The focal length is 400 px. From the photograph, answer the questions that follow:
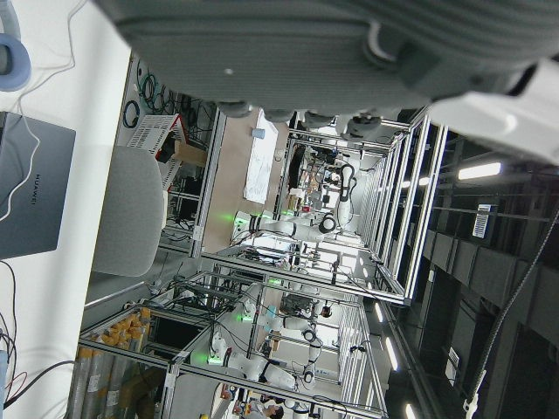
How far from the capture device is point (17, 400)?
0.976 m

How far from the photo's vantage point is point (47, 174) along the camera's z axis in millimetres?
935

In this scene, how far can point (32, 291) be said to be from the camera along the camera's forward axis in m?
0.962

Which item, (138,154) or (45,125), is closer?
(45,125)

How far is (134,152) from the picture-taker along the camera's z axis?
1154 mm

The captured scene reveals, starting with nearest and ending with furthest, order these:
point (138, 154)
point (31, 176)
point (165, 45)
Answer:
point (165, 45) < point (31, 176) < point (138, 154)

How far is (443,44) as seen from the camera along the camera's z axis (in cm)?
8.0

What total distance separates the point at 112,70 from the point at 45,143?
0.253 meters

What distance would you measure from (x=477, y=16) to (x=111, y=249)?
4.104 feet

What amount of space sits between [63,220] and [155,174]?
27.7 centimetres

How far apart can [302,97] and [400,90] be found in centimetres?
2.6

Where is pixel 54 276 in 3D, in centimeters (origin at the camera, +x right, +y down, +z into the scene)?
(-55.8, 16.9, 99.4)

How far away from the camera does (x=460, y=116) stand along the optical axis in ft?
0.362

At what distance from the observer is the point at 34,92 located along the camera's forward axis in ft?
2.916

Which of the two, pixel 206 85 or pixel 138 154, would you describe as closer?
pixel 206 85

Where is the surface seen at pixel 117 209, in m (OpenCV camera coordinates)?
(-0.474, 0.006, 1.170)

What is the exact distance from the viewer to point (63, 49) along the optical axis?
92.1 cm

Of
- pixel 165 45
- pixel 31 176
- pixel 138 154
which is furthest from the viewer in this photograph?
pixel 138 154

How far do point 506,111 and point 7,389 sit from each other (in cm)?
120.0

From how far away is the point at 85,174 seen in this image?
1.014 meters

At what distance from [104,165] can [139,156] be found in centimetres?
12.0

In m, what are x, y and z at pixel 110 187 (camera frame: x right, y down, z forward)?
(-0.489, -0.059, 1.159)

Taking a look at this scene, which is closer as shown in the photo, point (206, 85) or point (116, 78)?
point (206, 85)
